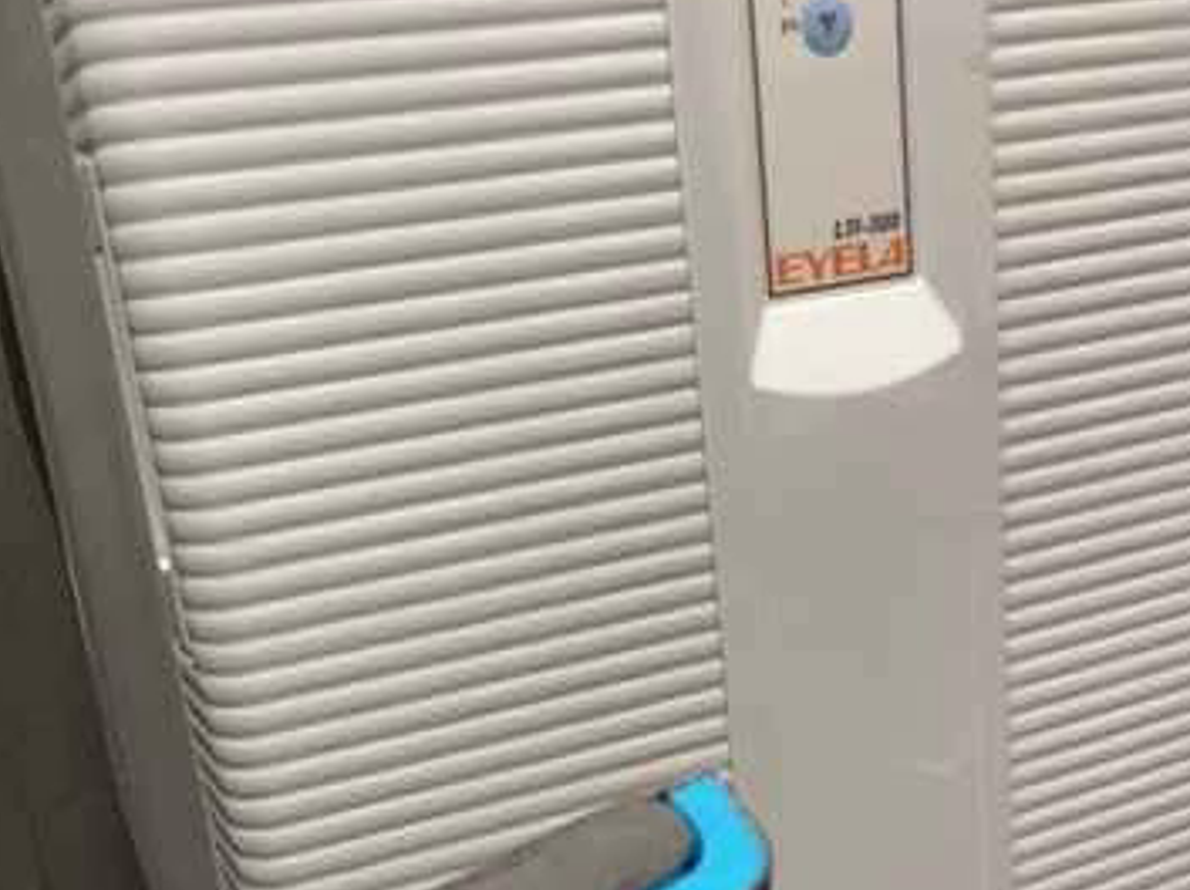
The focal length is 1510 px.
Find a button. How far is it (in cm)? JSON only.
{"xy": [824, 28], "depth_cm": 32.0}
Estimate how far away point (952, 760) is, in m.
0.371
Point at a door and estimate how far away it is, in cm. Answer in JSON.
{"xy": [450, 348], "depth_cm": 30.5}
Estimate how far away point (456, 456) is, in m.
0.311
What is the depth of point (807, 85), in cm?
32.1
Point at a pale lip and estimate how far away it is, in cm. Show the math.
Location: (851, 348)
Edges: (846, 295), (862, 392)
Apparent span = √((862 - 846)² + (392 - 295)²) = 98 px
Actual span ≈ 2.1 cm
Distance from the camera = focal length · actual span / apparent span = 1510 · 2.1 / 98 = 32.4 cm
